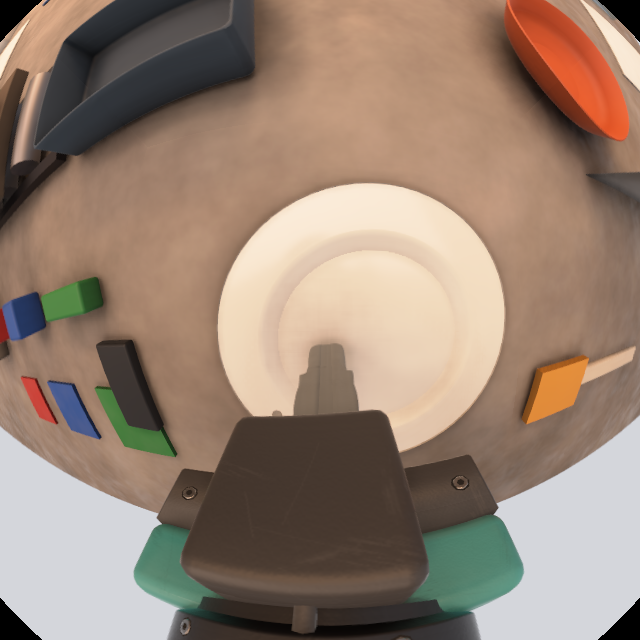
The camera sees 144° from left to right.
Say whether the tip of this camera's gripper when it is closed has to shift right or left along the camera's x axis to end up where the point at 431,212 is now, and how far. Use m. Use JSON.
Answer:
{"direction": "right", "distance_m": 0.066}

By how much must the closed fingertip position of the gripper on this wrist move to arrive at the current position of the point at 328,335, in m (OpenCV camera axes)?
(0.001, -0.013, 0.013)

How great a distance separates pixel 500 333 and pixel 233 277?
20.2 cm

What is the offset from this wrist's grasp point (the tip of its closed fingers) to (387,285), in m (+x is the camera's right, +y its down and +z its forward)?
(0.041, -0.047, 0.000)

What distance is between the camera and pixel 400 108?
13.2cm

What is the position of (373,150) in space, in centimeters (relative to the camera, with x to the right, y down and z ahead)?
(3.6, -11.5, 14.4)

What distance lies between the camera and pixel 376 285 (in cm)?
16.8

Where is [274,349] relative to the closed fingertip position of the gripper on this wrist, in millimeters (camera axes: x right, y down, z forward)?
(-38, -2, 15)

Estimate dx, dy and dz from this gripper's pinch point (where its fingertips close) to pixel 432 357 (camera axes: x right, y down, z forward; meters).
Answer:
(0.082, 0.005, 0.016)

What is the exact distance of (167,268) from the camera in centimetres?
17.2

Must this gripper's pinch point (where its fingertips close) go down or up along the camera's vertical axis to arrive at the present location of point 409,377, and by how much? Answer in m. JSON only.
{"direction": "down", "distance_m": 0.022}

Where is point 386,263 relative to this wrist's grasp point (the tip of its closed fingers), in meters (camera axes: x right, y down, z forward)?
(0.039, -0.061, -0.004)

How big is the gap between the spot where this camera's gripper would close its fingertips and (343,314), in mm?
30

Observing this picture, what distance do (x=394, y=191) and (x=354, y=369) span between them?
5.02 inches

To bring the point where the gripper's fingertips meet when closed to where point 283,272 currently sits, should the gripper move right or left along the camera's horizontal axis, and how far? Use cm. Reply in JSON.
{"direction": "left", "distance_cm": 2.8}

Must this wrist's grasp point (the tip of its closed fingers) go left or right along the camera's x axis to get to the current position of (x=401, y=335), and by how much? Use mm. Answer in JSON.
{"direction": "right", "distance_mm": 54}

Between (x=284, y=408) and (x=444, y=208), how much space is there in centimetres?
18.5

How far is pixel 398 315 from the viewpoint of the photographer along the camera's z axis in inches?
6.83

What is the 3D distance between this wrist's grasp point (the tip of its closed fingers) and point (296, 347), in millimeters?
27

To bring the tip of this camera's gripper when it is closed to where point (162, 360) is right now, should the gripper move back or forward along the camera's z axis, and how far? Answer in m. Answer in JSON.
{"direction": "forward", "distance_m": 0.030}
